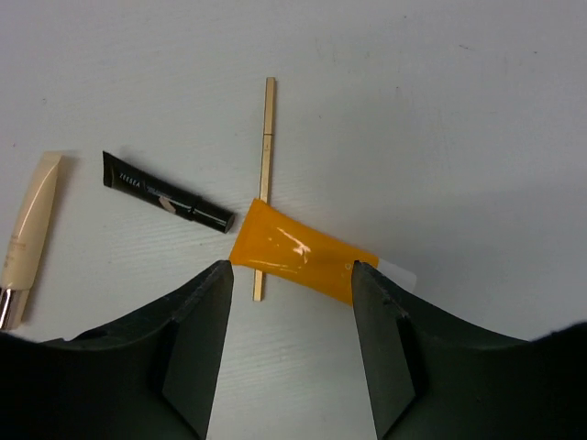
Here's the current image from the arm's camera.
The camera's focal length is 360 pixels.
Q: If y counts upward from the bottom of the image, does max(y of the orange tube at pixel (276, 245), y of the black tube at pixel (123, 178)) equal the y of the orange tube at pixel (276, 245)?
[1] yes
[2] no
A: 2
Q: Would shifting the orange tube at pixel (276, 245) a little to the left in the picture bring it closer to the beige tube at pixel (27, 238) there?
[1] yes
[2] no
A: 1
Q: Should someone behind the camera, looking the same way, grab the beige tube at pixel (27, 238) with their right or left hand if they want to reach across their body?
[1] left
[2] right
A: 2
